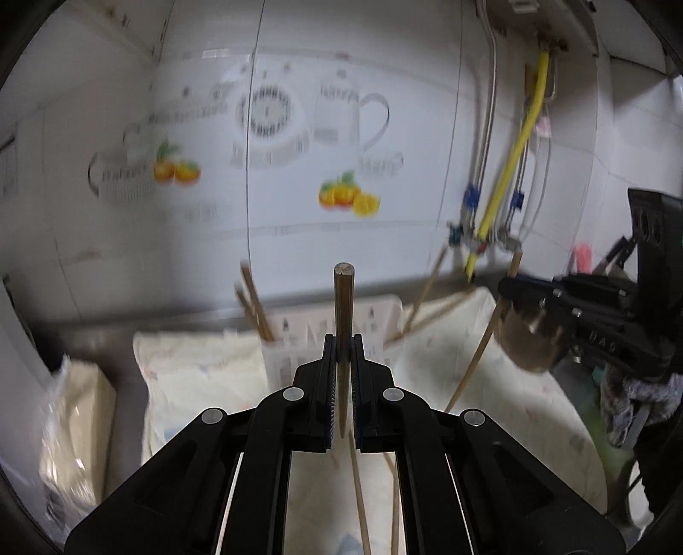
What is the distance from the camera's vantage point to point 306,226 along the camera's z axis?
0.371 m

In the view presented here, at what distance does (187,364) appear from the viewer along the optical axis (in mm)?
339

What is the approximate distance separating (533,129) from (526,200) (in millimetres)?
191

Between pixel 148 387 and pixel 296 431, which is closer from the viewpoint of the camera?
pixel 296 431

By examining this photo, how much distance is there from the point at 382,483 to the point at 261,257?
35.4 cm

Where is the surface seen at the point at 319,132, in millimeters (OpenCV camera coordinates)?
(-33, -189, 310)

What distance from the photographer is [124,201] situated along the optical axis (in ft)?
0.798

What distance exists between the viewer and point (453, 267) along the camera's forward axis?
0.542 m

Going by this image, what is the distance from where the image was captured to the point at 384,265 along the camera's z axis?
464 mm

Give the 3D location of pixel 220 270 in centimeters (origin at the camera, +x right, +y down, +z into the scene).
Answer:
(-17.9, -0.7, 35.2)

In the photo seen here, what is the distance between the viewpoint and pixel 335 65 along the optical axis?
26.6 cm

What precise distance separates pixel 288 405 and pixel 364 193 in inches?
13.90

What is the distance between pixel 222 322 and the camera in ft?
1.167

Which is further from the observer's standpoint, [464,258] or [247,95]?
[464,258]

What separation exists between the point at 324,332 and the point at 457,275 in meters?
0.334

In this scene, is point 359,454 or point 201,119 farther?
point 359,454

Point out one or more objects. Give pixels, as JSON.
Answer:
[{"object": "single chopstick", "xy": [344, 311]}]

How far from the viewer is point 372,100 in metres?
0.310
